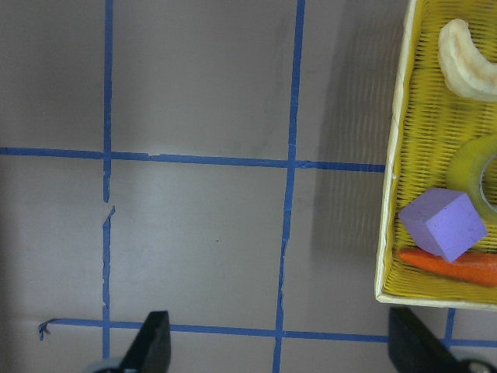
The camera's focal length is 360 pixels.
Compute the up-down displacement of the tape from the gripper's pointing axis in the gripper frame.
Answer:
Looks like 59 mm up.
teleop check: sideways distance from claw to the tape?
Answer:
Something like 247 mm to the right.
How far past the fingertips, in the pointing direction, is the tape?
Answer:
277 mm in the pointing direction.
